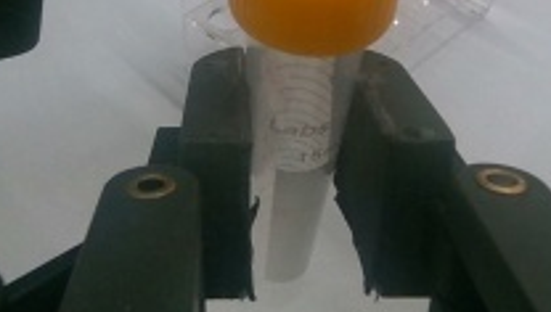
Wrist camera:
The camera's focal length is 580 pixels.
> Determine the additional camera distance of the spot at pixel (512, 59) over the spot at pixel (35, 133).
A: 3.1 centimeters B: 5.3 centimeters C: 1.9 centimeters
B: 5.3 centimeters
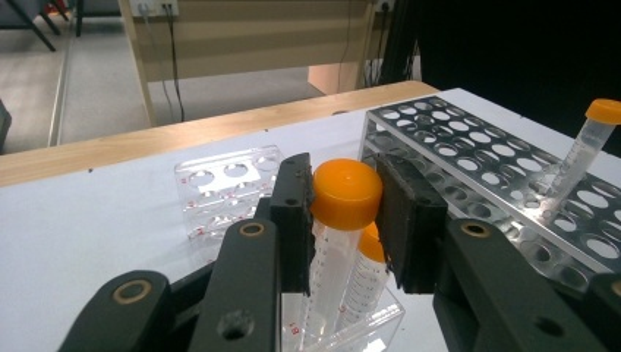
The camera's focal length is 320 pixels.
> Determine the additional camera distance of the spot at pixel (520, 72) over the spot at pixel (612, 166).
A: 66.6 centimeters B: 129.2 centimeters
A: 66.6 centimeters
